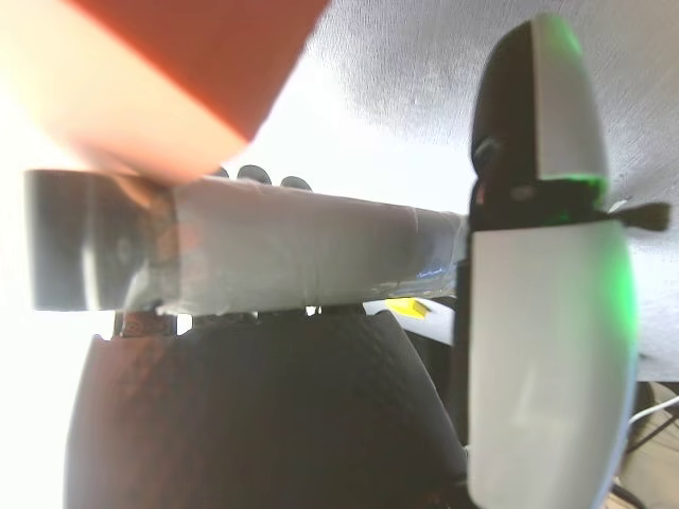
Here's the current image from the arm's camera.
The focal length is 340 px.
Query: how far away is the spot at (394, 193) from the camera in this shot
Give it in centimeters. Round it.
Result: About 24 cm from the camera.
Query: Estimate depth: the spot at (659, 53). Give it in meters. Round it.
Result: I'd say 0.09 m.
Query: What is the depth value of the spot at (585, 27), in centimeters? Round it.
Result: It's 9 cm away.
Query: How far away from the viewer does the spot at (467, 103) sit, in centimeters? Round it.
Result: 14 cm.
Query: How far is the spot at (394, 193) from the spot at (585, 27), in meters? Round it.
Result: Around 0.15 m, point to point.
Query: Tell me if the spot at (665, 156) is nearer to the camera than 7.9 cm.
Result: No
